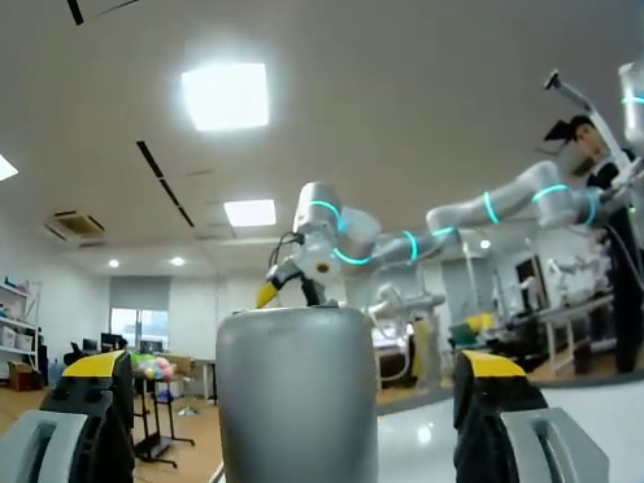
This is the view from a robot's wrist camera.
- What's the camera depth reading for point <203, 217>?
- 3.33m
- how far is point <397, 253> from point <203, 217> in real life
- 3.13m
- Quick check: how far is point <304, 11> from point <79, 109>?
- 1.90m
